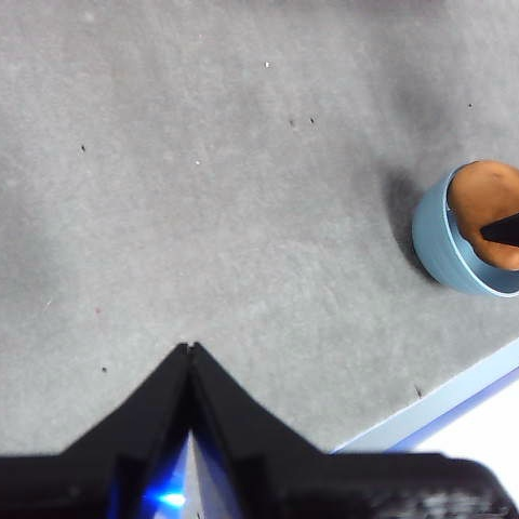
- the bowl @ <438, 231> fingertip range (inches): 14.1
